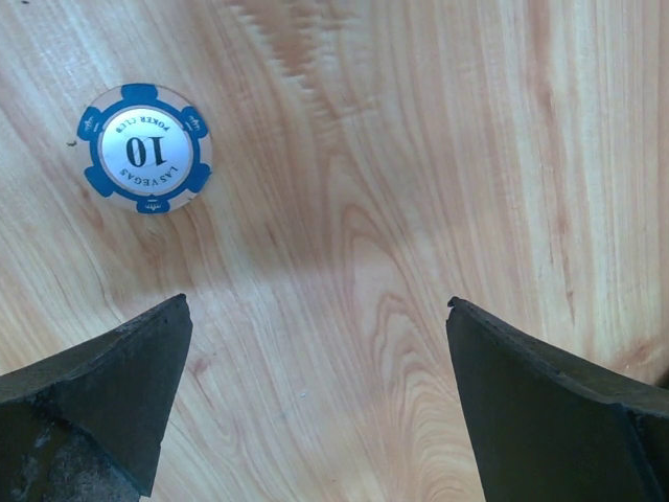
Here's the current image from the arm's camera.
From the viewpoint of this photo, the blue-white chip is 13.7 cm away.
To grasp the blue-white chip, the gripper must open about 3.8 cm.
